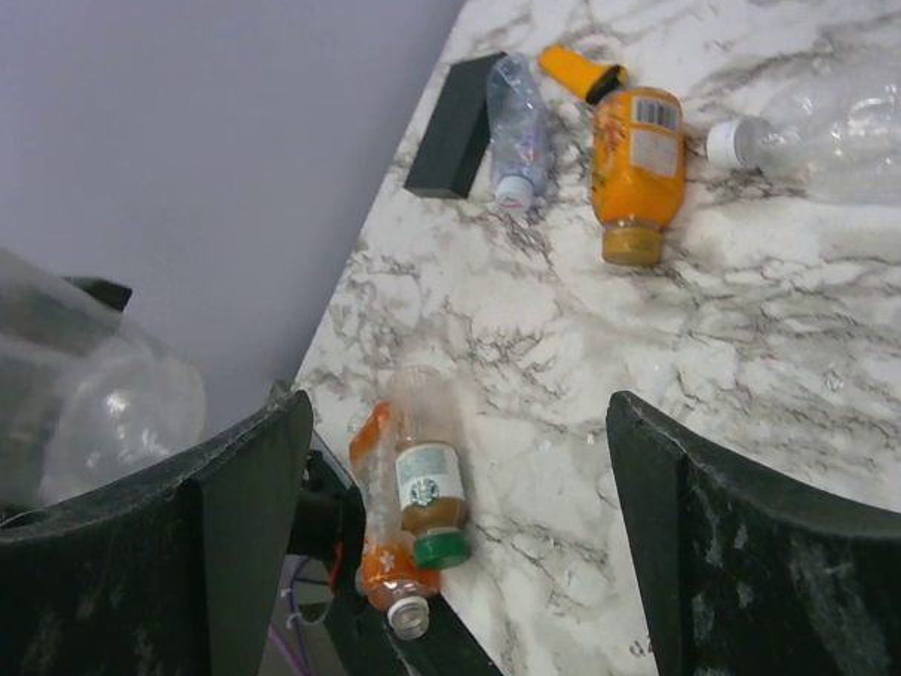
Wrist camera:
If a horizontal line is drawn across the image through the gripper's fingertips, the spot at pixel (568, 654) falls below it.
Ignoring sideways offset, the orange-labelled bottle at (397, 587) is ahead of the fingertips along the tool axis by 56 mm.
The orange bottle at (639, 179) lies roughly 290 mm from the fingertips.
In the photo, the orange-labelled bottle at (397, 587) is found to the left of the gripper.
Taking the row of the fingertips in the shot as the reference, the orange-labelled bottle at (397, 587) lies below it.
